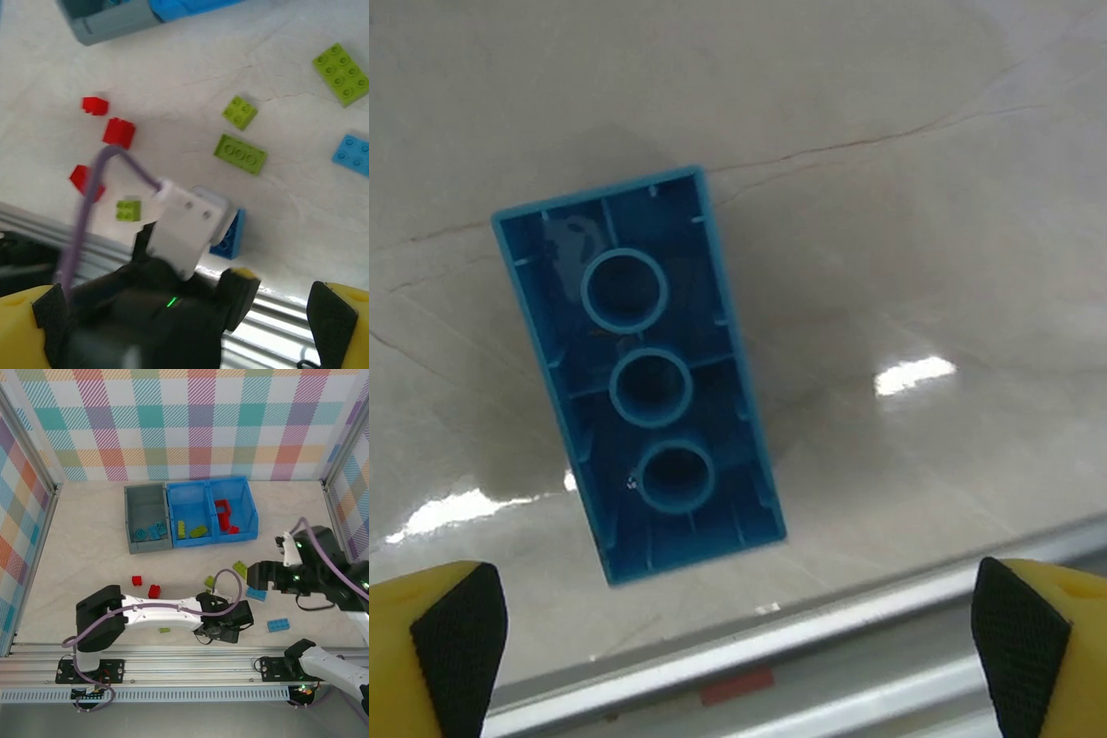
Input: Is moving up or moving down in the wrist cam view what aims the gripper at the metal rail near (872, 658)?
Output: Down
Input: how far forward along the tool axis is the metal rail near (872, 658) relative to the finger tips
Output: 3.2 cm
Input: The gripper must shift which way to line up with the metal rail near (872, 658), left or right?
Output: Right
